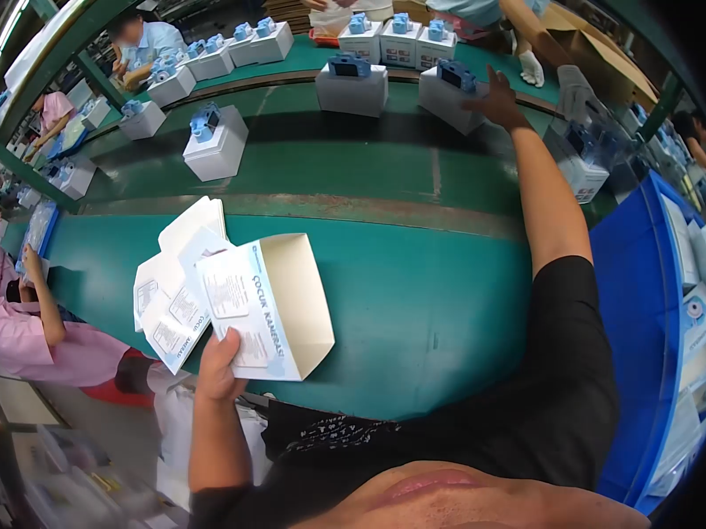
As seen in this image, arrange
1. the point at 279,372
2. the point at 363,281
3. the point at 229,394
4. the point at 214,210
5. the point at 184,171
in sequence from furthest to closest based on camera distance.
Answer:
the point at 184,171 > the point at 214,210 > the point at 363,281 > the point at 229,394 > the point at 279,372

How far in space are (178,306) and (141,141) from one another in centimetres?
70.2

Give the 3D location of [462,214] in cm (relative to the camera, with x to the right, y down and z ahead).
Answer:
(19.4, -8.8, 44.5)

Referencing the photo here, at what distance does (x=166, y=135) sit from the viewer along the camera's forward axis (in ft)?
2.081

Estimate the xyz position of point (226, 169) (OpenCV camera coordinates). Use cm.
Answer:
(-25.6, -19.8, 48.9)

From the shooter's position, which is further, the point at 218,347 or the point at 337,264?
the point at 337,264

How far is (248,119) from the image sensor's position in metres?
0.585

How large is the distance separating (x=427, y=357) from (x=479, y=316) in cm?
10.3

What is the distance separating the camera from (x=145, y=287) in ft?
1.356

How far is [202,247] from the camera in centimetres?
42.8

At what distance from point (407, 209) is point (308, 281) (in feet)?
0.737

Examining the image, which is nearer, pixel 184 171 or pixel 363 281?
pixel 363 281

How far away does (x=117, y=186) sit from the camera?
57.5cm

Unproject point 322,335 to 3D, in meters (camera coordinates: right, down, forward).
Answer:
(-0.039, 0.091, 0.339)

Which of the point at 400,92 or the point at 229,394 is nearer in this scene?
the point at 229,394

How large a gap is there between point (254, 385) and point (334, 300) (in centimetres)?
18.5

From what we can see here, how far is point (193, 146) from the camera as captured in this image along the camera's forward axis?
0.441m

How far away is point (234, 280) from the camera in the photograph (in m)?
0.251

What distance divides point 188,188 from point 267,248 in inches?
14.24

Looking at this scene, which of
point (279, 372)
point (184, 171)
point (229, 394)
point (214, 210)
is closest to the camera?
point (279, 372)

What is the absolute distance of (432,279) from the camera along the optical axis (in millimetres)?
402

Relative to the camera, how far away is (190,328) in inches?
14.43

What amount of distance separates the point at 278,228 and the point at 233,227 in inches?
3.59
